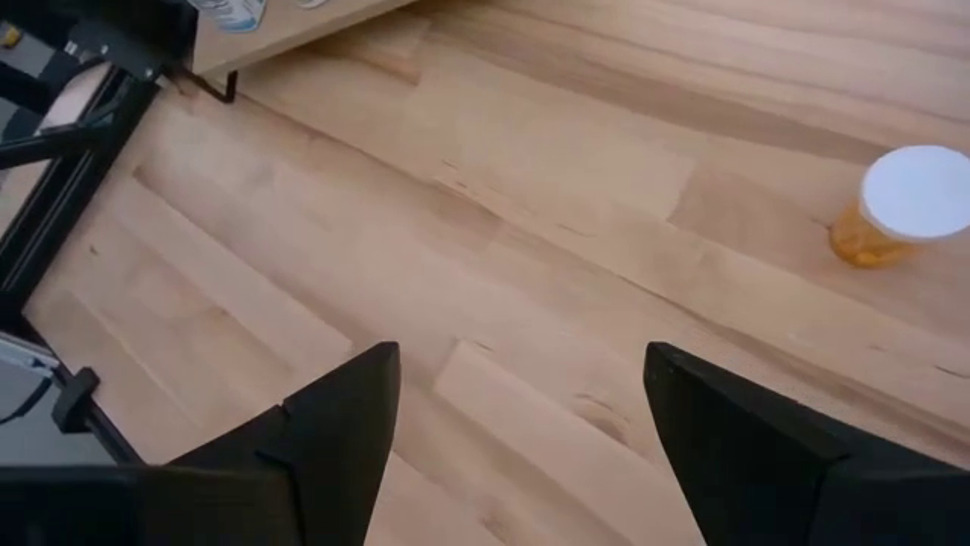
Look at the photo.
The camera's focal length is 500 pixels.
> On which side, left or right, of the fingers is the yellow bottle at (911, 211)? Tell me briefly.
Right, I think.
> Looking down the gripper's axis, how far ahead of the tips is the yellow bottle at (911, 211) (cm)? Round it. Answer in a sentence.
It's 12 centimetres.
